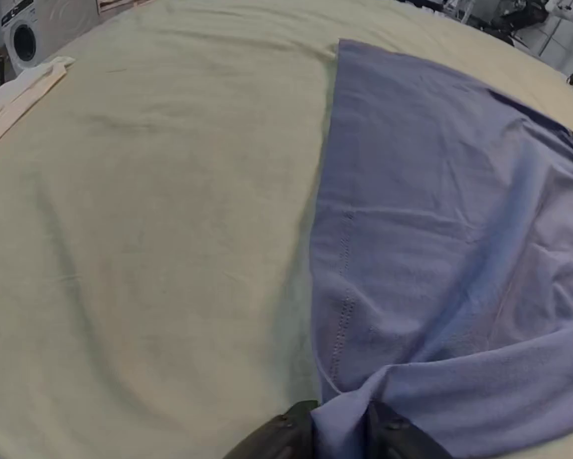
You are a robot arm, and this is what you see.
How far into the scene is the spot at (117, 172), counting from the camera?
That's 17.6 cm.
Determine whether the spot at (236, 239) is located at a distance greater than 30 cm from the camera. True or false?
false
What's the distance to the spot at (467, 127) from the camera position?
It's roughly 23.1 cm from the lens.
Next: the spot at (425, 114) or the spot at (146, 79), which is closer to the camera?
The spot at (425, 114) is nearer the lens.
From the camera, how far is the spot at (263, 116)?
It's roughly 20.5 cm from the lens.
